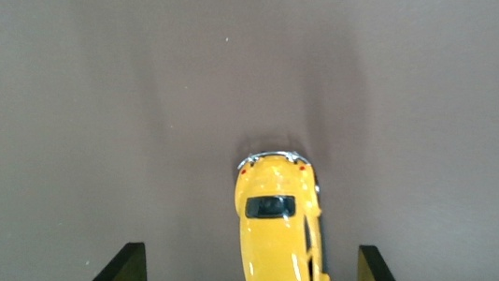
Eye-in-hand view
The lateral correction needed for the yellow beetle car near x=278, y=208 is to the right.
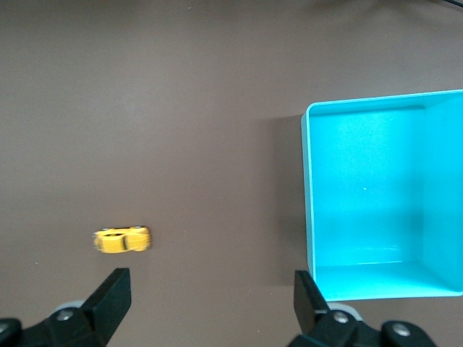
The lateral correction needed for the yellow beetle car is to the left.
